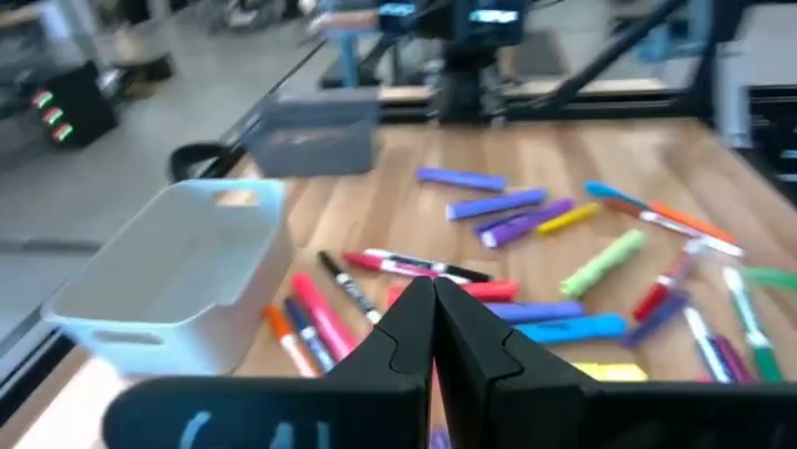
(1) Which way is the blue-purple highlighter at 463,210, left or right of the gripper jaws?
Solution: right
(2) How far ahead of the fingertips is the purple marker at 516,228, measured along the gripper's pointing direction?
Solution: 31.8 centimetres
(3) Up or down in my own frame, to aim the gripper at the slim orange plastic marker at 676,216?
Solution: down
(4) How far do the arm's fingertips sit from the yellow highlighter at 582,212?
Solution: 40.0 centimetres
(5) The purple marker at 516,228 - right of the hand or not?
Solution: yes
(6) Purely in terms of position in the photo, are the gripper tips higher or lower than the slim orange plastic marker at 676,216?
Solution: lower
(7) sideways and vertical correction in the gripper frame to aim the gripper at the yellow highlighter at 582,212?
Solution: right by 19.4 centimetres; down by 8.3 centimetres
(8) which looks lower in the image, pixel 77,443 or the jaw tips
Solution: pixel 77,443
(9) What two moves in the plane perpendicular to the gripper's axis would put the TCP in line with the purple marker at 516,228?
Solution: right by 11.4 centimetres; down by 9.5 centimetres
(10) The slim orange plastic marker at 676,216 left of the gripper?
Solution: no
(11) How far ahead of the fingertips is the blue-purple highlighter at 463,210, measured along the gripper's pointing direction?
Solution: 35.9 centimetres
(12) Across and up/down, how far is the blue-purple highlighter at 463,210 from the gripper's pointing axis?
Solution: right by 6.2 centimetres; down by 8.6 centimetres
